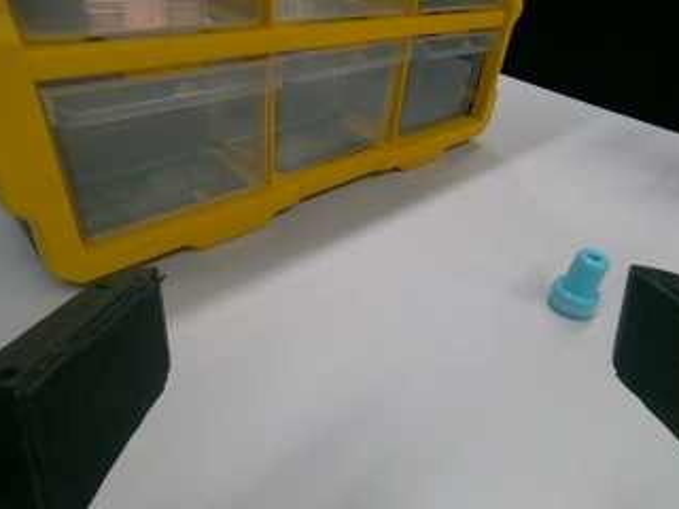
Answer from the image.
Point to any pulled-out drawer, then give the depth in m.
Pulled-out drawer not found.
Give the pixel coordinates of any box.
(213, 128)
